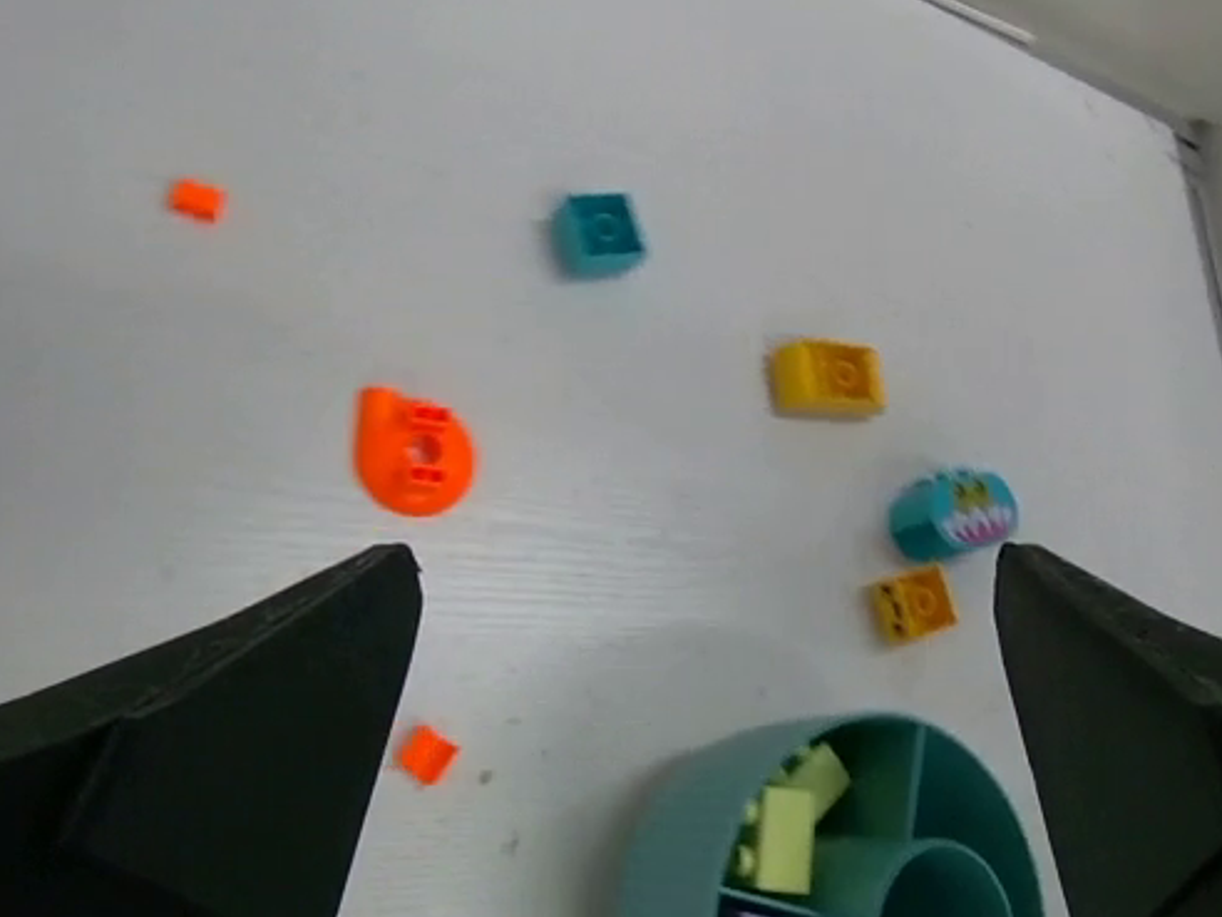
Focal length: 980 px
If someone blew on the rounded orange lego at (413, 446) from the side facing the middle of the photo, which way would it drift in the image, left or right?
left
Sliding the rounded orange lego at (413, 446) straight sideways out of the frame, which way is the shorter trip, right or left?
left
